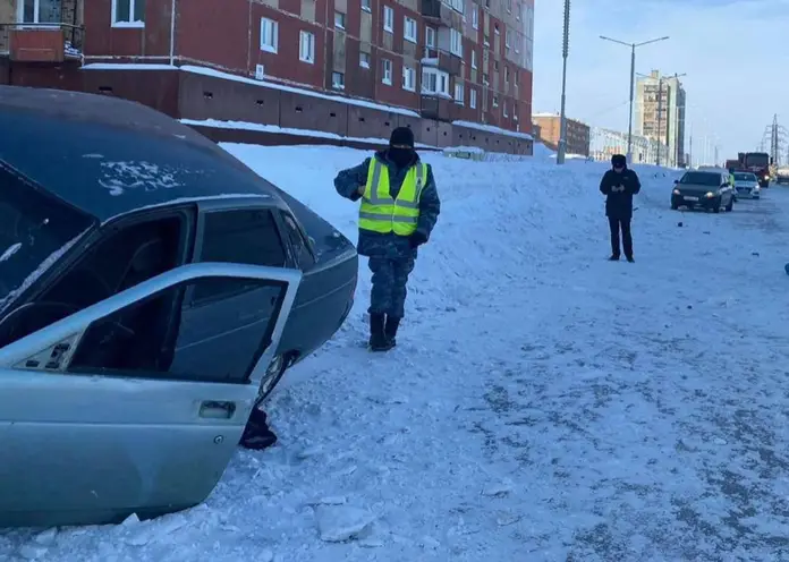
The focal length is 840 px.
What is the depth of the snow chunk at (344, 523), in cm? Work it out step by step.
Endpoints: (315, 518), (373, 518)
Physical size ≈ 25.0 cm
Apparent size = 373 − 315 = 58 px
Depth = focal length × physical size / apparent size = 840 × 25.0 / 58 = 362.1 cm
